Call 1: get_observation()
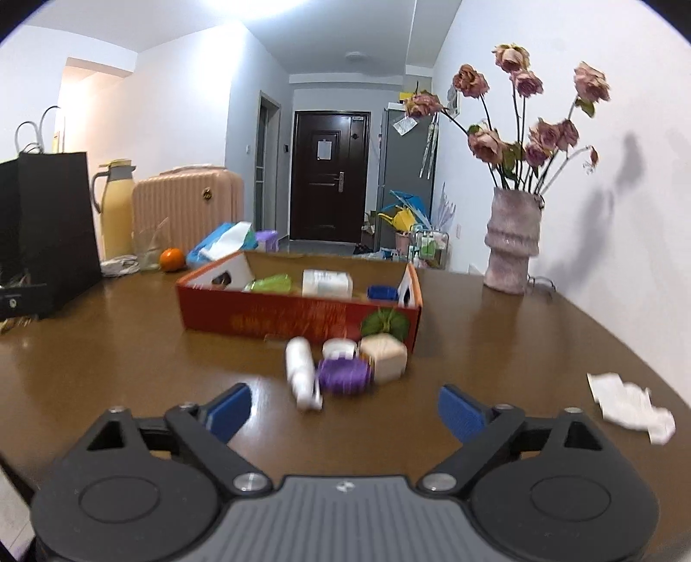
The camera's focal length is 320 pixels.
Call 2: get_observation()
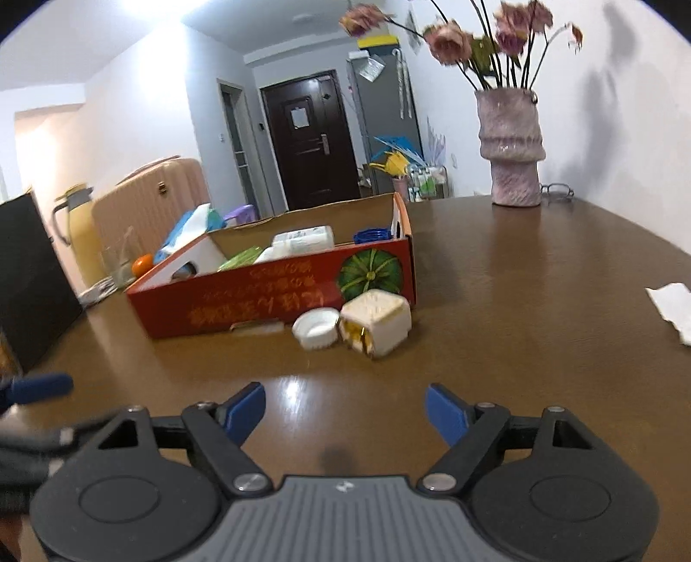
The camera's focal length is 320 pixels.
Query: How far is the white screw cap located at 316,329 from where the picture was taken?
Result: In camera coordinates, the white screw cap located at 316,329 has a depth of 0.269 meters.
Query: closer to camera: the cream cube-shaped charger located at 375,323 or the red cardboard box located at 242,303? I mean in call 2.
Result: From the camera's viewpoint, the closer of the cream cube-shaped charger located at 375,323 and the red cardboard box located at 242,303 is the cream cube-shaped charger.
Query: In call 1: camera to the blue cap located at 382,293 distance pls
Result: The camera sees the blue cap located at 382,293 at a depth of 0.565 meters.
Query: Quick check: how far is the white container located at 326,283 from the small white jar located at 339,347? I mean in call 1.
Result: The Euclidean distance from the white container located at 326,283 to the small white jar located at 339,347 measures 0.174 meters.
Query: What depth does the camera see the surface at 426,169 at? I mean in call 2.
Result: The surface at 426,169 lies at roughly 1.867 meters from the camera.
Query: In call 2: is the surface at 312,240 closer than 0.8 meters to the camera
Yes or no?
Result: Yes
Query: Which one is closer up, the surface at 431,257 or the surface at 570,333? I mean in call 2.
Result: Of the surface at 431,257 and the surface at 570,333, the one in front from the camera's view is the surface at 570,333.
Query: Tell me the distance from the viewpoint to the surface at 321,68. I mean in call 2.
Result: The camera sees the surface at 321,68 at a depth of 3.693 meters.
